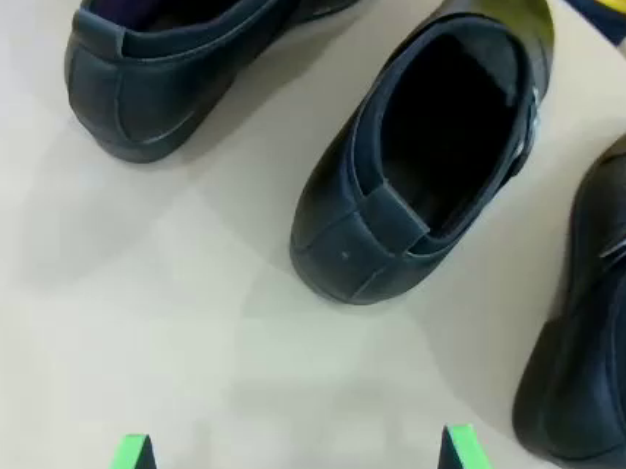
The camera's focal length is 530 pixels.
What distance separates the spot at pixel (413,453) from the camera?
10.1in.

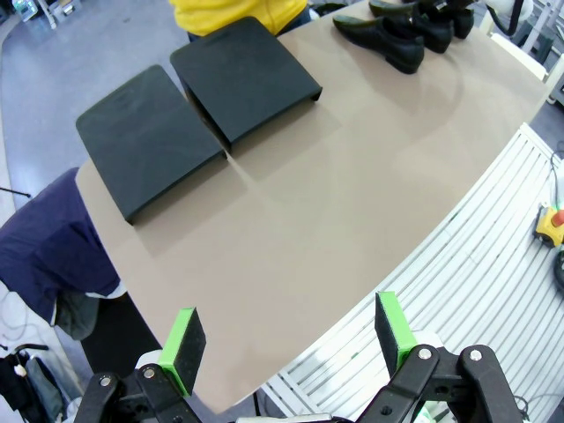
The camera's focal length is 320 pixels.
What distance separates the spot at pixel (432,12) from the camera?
26.1in.

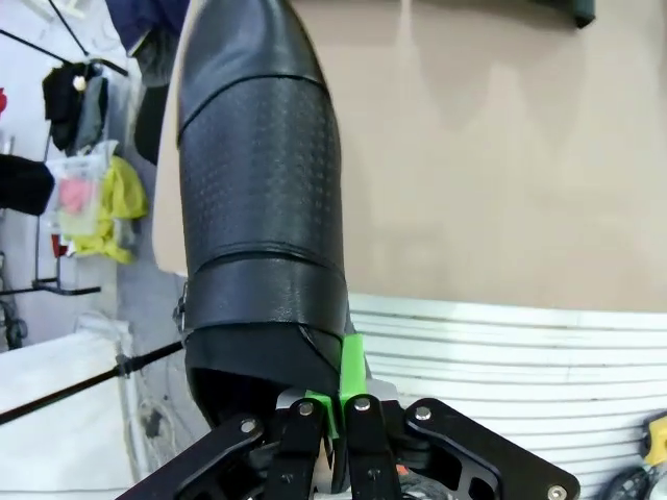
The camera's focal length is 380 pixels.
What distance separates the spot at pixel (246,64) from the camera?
6.0in.

